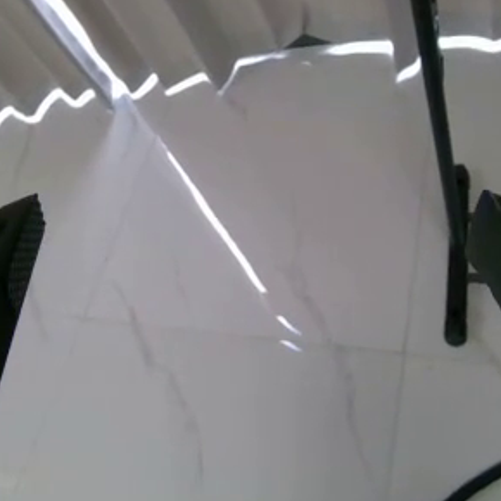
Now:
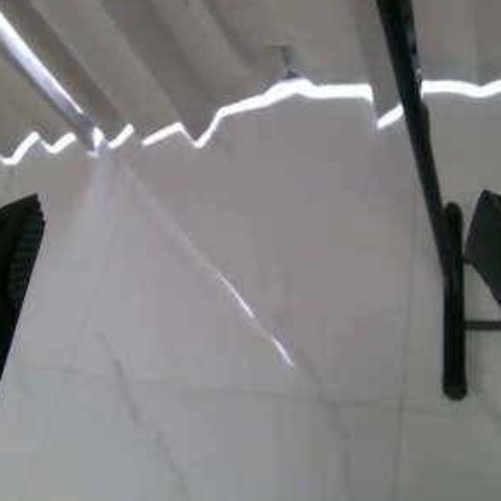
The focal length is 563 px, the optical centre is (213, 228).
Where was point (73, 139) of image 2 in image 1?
[93, 95]
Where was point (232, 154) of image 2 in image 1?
[250, 110]
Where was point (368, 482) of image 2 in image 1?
[372, 420]
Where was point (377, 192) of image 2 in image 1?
[388, 154]
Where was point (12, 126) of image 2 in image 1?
[35, 83]
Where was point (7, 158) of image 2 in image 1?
[29, 116]
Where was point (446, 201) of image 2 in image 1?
[456, 162]
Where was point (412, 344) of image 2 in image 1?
[417, 295]
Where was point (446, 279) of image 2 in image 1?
[452, 234]
